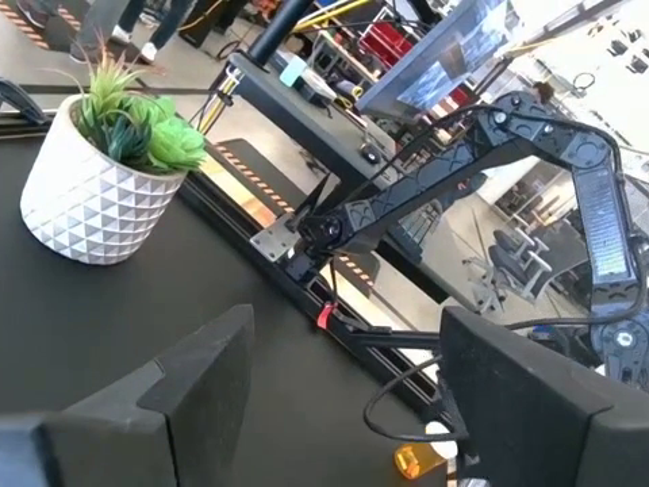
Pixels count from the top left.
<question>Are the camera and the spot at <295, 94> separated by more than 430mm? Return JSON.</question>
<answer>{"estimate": true}</answer>
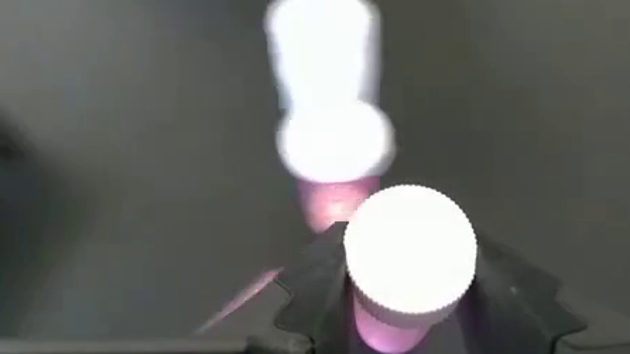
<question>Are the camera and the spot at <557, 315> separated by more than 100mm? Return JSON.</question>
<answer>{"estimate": false}</answer>
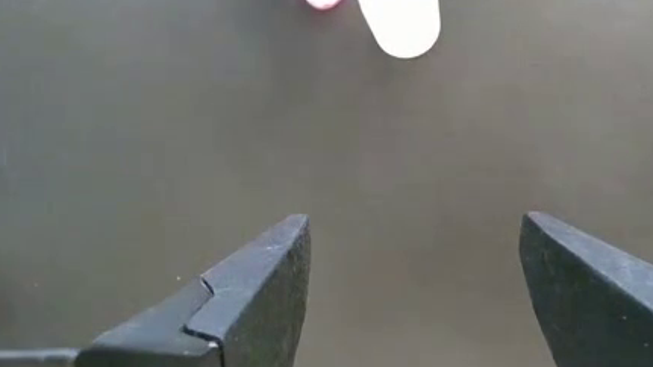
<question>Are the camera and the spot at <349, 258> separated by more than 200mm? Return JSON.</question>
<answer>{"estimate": true}</answer>
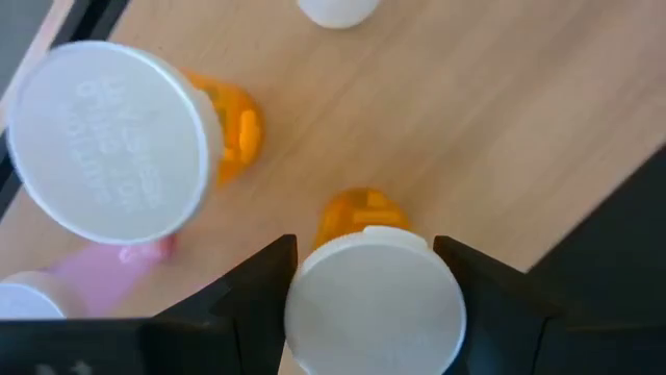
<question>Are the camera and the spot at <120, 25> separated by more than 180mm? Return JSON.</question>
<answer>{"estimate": false}</answer>
